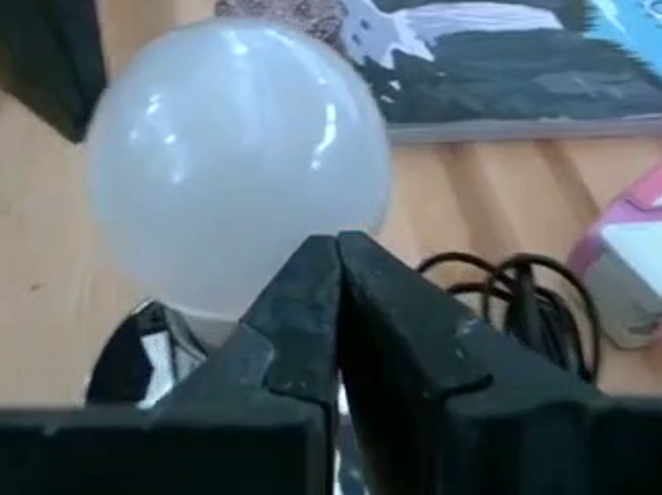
The book at pixel x=549, y=50 within 20 centimeters of the fingers' ends? Yes or no? no
